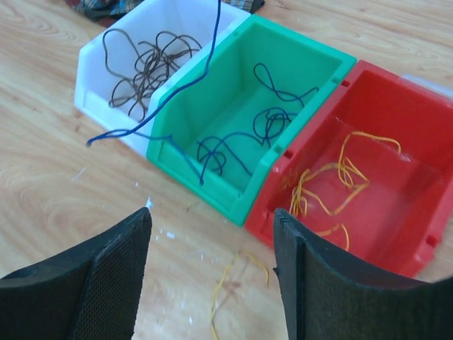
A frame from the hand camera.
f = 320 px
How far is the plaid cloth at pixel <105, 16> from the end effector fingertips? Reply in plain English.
roughly 0.439 meters
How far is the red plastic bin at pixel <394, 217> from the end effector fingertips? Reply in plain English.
roughly 0.218 meters
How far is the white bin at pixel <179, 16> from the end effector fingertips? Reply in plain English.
roughly 0.320 meters
